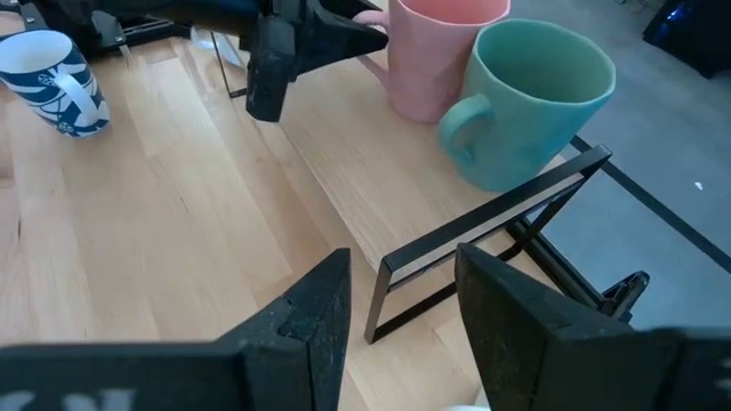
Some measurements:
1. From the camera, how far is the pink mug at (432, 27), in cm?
24.6 centimeters
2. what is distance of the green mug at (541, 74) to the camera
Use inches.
10.3 inches
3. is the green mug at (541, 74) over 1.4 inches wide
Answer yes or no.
yes
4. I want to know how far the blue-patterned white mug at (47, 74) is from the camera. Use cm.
40.2 centimeters
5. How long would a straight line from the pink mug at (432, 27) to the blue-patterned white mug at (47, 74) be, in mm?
421 millimeters
